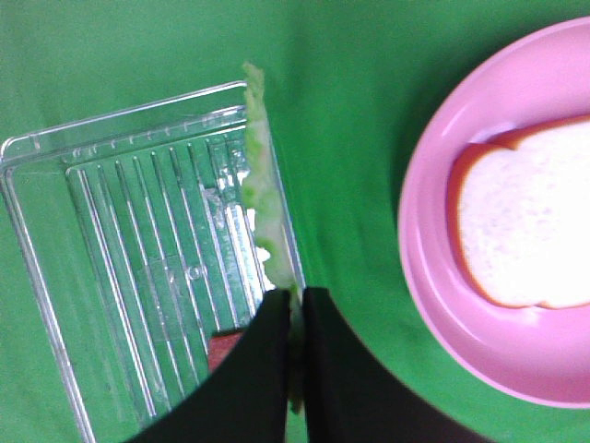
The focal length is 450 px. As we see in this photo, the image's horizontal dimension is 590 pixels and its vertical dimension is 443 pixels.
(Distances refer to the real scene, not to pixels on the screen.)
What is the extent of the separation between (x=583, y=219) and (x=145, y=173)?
242mm

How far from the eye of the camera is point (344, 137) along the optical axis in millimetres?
264

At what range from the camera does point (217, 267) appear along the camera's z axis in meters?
0.277

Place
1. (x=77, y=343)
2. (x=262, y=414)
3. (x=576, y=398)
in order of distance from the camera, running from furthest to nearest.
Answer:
(x=77, y=343), (x=576, y=398), (x=262, y=414)

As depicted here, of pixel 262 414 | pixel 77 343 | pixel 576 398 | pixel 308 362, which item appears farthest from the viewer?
pixel 77 343

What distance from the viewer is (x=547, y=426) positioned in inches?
11.45

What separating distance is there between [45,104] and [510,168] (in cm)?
26.0

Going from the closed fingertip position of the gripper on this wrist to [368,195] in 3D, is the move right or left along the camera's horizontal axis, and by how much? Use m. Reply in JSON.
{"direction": "right", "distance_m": 0.045}

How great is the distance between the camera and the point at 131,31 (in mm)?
257

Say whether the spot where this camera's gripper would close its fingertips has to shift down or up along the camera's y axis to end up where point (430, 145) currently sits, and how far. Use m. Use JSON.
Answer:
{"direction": "up", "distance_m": 0.061}

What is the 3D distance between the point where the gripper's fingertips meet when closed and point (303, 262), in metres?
0.156

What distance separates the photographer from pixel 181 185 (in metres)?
0.270

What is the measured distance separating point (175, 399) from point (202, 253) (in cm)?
9.7

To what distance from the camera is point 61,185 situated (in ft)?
0.889

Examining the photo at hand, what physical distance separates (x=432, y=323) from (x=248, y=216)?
0.119 metres

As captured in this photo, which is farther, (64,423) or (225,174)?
(64,423)

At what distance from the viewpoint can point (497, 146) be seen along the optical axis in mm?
244

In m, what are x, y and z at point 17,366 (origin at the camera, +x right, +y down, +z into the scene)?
(-0.173, 0.104, 0.289)

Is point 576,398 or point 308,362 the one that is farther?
point 576,398

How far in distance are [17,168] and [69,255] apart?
59 millimetres

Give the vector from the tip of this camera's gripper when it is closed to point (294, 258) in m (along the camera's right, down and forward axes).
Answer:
(0.001, 0.003, 0.154)

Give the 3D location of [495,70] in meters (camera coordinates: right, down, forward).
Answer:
(0.103, -0.066, 0.233)

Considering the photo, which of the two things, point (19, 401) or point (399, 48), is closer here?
point (399, 48)

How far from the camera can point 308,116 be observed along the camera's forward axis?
0.263 meters

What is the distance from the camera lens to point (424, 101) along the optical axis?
26.0 cm

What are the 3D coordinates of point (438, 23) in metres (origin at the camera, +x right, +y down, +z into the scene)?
(0.080, -0.098, 0.252)

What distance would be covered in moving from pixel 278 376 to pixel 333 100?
20.4 cm
